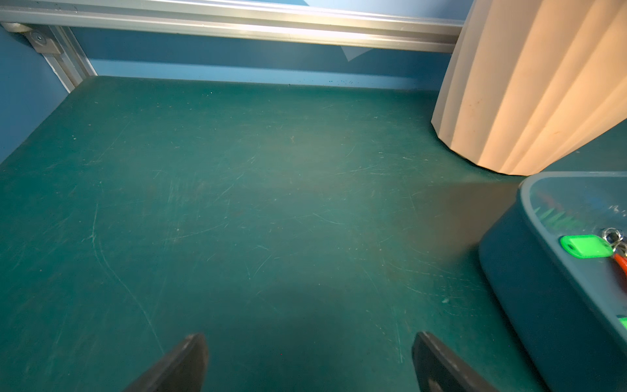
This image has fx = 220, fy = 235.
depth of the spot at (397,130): 28.0 centimetres.
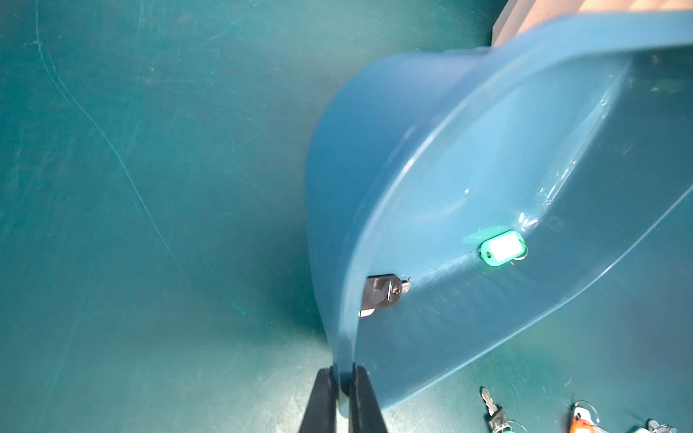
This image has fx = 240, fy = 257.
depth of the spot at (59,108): 14.7 centimetres.
